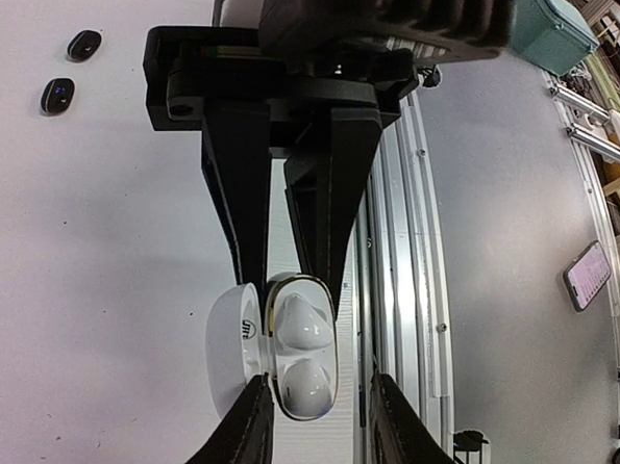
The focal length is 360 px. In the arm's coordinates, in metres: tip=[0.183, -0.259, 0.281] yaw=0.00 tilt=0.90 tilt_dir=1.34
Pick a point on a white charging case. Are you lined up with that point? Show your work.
White charging case: at (295, 349)
Where the gripper would land if lowered straight down: (318, 389)
Offset right in the image ≈ -0.007 m
Offset up in the image ≈ 0.013 m
Image right, in the arm's axes = (cos(yaw), sin(yaw)) = (cos(0.00), sin(0.00)) = (1.000, 0.000)
Image up, in the arm's axes = (-sin(yaw), cos(yaw)) = (0.000, 1.000)
Move = offset right * image right + offset up * image up = -0.007 * (1.000, 0.000) + 0.013 * (0.000, 1.000) = (-0.007, 0.013) m
Target = tip + move = (0.183, -0.259) + (-0.007, 0.013) = (0.176, -0.246) m
Distance to move = sqrt((-0.007)^2 + 0.013^2) = 0.015 m
Lined up (within 0.02 m)? 0.015 < 0.02, so yes
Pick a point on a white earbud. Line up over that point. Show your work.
White earbud: at (302, 329)
Where the gripper would land if lowered straight down: (318, 389)
Offset right in the image ≈ -0.005 m
Offset up in the image ≈ 0.019 m
Image right, in the arm's axes = (cos(yaw), sin(yaw)) = (cos(0.00), sin(0.00)) = (1.000, 0.000)
Image up, in the arm's axes = (-sin(yaw), cos(yaw)) = (0.000, 1.000)
Move = offset right * image right + offset up * image up = -0.005 * (1.000, 0.000) + 0.019 * (0.000, 1.000) = (-0.005, 0.019) m
Target = tip + move = (0.183, -0.259) + (-0.005, 0.019) = (0.178, -0.240) m
Distance to move = sqrt((-0.005)^2 + 0.019^2) = 0.01965 m
Lined up before moving (within 0.02 m)? 0.01965 < 0.02, so yes
